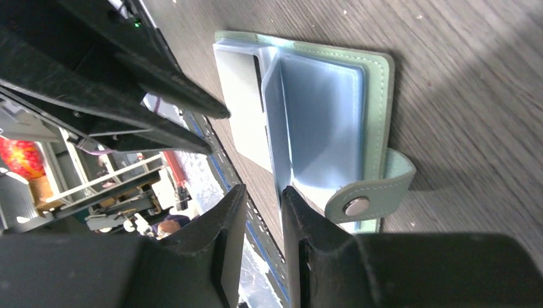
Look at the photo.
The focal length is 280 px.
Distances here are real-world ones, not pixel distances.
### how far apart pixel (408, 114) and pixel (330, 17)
~5.4 cm

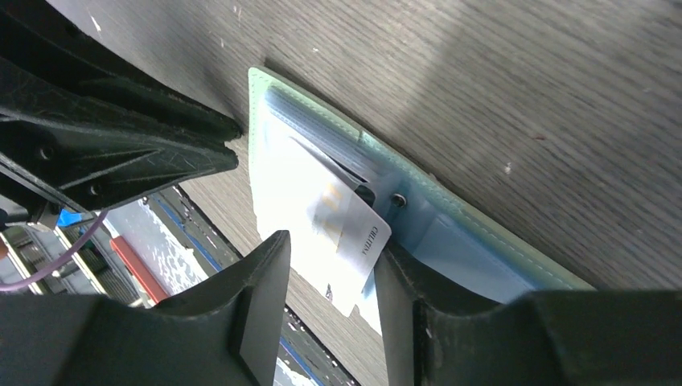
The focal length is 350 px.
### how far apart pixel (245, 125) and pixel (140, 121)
~5.0 cm

